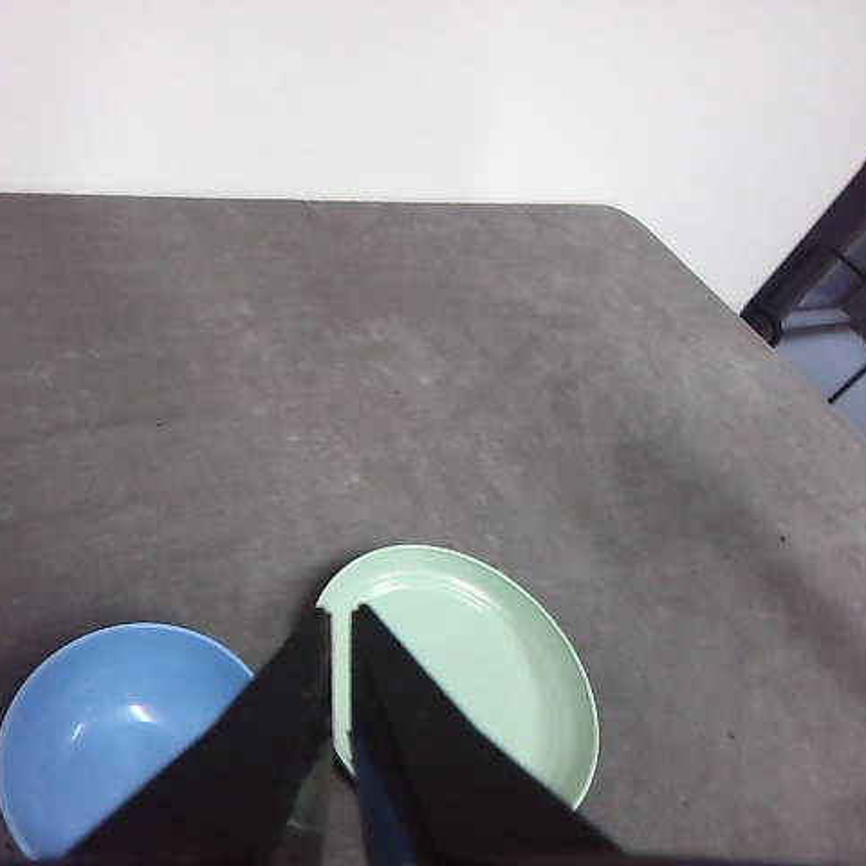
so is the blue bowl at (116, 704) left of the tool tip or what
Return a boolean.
True
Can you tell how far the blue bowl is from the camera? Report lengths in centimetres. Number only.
45
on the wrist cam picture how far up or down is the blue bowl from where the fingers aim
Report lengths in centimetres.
down 23
